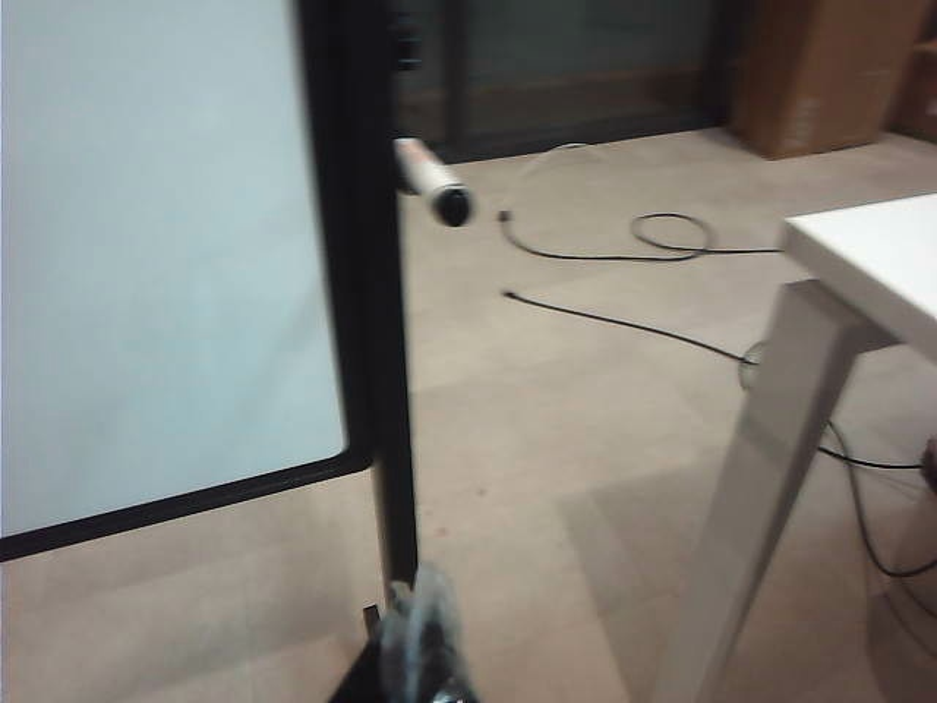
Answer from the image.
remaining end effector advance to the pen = 20 cm
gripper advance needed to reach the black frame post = 22 cm
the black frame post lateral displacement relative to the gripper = left by 5 cm
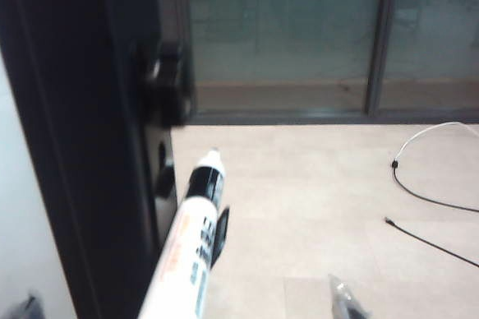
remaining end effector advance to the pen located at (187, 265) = 1 cm
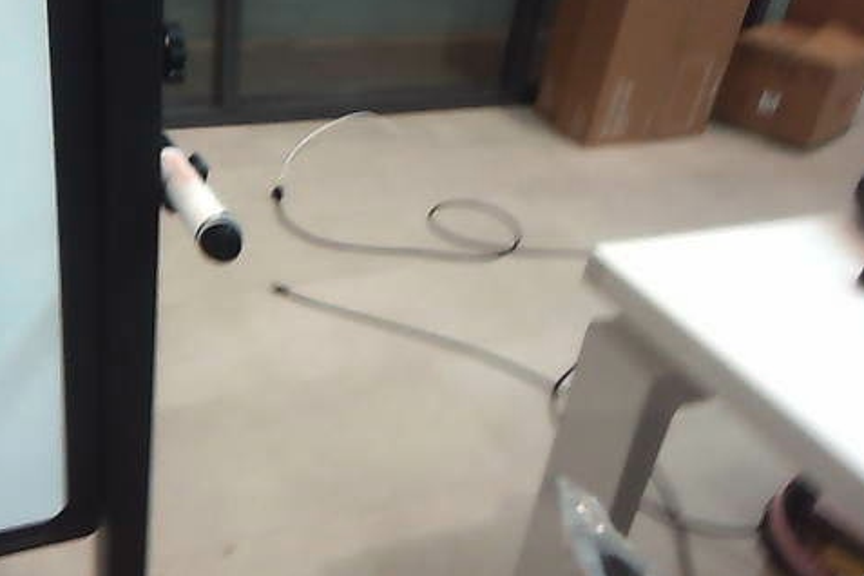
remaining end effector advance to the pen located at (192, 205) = 19 cm
